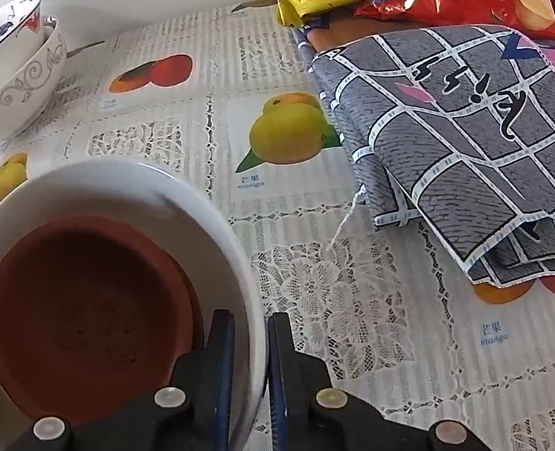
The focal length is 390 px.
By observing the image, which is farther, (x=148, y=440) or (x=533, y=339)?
(x=533, y=339)

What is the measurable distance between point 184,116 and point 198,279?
202 millimetres

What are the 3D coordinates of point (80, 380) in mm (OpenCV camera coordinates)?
(-66, 53, 113)

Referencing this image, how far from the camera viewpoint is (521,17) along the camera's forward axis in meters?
0.247

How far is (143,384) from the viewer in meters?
0.113

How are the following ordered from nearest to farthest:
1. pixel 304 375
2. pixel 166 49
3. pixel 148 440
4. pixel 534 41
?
pixel 148 440 < pixel 304 375 < pixel 534 41 < pixel 166 49

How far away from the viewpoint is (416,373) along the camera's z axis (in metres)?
0.174

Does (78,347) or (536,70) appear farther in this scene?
(536,70)

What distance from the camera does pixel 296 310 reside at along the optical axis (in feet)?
0.656

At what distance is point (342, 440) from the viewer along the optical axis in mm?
67

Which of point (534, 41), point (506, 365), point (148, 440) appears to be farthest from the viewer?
point (534, 41)

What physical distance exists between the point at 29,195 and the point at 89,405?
0.079m

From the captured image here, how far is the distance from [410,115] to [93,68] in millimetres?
346

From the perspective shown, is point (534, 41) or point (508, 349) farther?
point (534, 41)

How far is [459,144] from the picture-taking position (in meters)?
0.182

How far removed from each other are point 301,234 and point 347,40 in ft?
0.628

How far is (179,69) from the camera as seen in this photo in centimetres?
33.3

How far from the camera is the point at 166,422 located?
70 millimetres

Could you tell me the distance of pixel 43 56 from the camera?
0.285 m

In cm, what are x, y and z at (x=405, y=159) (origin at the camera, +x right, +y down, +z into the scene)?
(6.1, -3.1, 17.7)

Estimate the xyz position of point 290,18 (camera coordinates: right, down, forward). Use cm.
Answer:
(1.4, -18.4, 31.2)

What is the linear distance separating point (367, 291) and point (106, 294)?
0.429ft

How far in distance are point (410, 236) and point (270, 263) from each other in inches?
3.20
